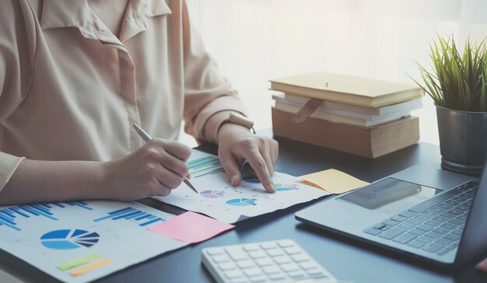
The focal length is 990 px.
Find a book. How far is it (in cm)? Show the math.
Pixel: (346, 89)
Endpoints: (270, 81), (421, 95)
Span in pixels = √((421 − 270)² + (95 − 81)²) = 152 px
Real span ≈ 22.0 cm
Distance = focal length × real span ÷ span in pixels = 990 × 22.0 ÷ 152 = 143.3 cm
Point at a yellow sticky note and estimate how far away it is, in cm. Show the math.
Pixel: (334, 180)
Endpoints: (300, 176), (367, 184)
Span in pixels = √((367 − 300)² + (184 − 176)²) = 67 px
Real span ≈ 8.6 cm
Distance = focal length × real span ÷ span in pixels = 990 × 8.6 ÷ 67 = 127.1 cm
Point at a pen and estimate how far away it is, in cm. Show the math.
Pixel: (148, 138)
Endpoints: (134, 123), (197, 193)
Span in pixels = √((197 − 134)² + (193 − 123)²) = 94 px
Real span ≈ 12.2 cm
Distance = focal length × real span ÷ span in pixels = 990 × 12.2 ÷ 94 = 128.5 cm
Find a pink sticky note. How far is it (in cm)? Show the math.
Pixel: (190, 228)
Endpoints: (147, 228), (234, 226)
Span in pixels = √((234 − 147)² + (228 − 226)²) = 87 px
Real span ≈ 9.7 cm
Distance = focal length × real span ÷ span in pixels = 990 × 9.7 ÷ 87 = 110.4 cm
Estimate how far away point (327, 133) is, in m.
1.427
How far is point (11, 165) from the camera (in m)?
1.171
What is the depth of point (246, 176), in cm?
128.8
